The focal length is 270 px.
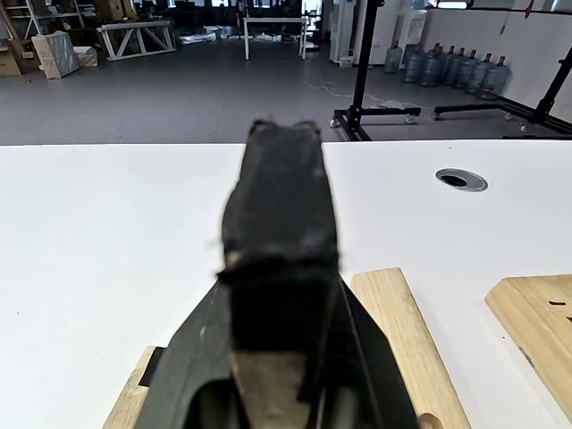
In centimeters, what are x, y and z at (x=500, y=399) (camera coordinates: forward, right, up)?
(15.5, 12.4, -9.5)

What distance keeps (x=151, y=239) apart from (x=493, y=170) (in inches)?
17.10

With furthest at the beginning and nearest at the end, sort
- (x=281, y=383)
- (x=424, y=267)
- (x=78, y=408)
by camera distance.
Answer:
(x=424, y=267) → (x=78, y=408) → (x=281, y=383)

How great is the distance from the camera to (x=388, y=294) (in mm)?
182

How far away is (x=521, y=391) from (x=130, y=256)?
0.995 ft

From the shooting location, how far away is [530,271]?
230 mm

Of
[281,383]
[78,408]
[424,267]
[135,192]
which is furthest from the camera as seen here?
[135,192]

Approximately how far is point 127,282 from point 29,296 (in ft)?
0.245

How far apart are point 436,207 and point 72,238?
1.250ft

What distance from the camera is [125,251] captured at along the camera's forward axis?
25.2cm

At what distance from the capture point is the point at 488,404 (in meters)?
0.153

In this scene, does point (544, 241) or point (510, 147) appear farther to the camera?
point (510, 147)

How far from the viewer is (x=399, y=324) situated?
0.542 feet

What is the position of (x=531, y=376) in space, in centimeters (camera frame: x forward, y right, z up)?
(16.3, 15.0, -8.7)

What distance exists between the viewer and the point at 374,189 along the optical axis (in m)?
0.333

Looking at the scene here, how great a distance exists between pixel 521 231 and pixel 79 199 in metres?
0.483

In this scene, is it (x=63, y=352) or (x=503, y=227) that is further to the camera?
(x=503, y=227)

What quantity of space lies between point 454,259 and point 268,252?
0.228m

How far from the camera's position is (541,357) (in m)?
0.158

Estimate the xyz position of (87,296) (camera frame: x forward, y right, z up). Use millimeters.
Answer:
(215, -157, -49)

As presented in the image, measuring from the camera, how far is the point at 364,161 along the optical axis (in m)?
0.392

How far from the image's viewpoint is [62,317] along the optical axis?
0.200 m

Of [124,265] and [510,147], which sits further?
[510,147]
